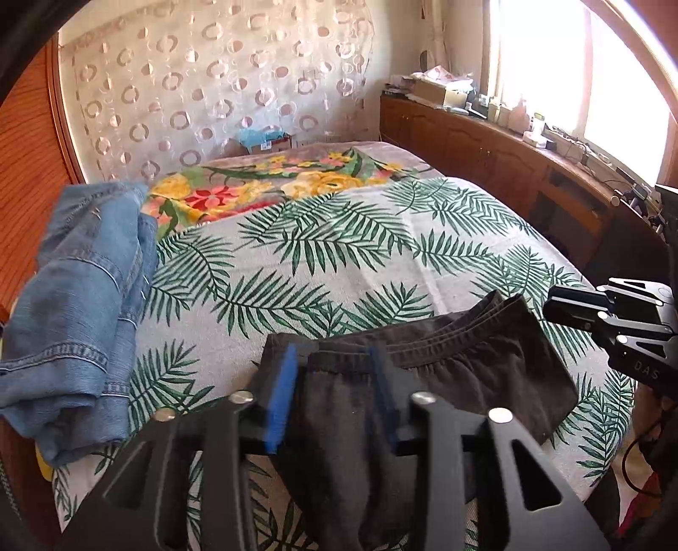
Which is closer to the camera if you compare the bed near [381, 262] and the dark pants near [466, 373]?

The dark pants

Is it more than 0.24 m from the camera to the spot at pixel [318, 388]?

Nope

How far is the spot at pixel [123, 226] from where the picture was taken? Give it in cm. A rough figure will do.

About 18 cm

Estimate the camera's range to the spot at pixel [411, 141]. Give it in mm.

About 1609 mm

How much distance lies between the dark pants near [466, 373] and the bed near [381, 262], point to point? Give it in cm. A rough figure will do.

About 13 cm

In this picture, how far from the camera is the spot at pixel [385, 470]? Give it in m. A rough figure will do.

About 0.11 m

